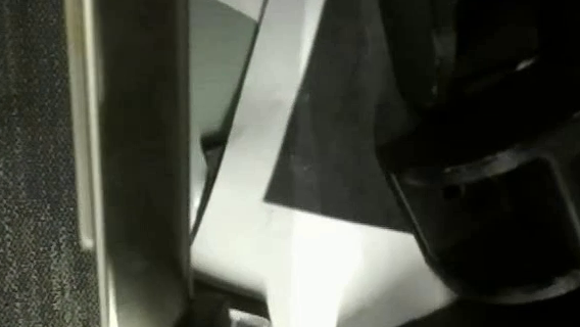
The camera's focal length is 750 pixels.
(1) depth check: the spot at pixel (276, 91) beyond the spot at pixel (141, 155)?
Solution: yes
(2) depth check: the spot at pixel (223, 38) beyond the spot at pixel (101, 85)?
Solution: yes
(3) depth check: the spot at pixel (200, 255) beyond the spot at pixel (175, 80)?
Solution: yes
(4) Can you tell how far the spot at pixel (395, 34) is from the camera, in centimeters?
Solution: ~20.3cm
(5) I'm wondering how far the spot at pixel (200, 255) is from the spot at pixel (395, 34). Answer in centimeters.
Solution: ~8.4cm
